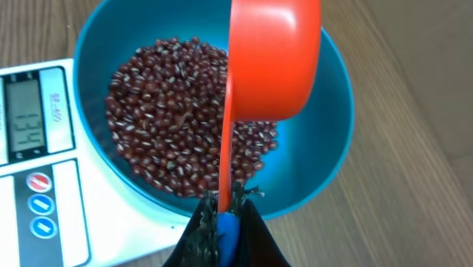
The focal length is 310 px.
Work out how far the red plastic scoop at column 274, row 21 is from the camera's viewpoint. [mm] Roughly is fine. Use a full sentence.
The distance between the lens and the red plastic scoop at column 274, row 21 is 97 mm.

Length of the display at column 27, row 138 (mm)? Roughly is fine. Use a full sentence.
Lengthwise, the display at column 27, row 138 comes in at around 49 mm.

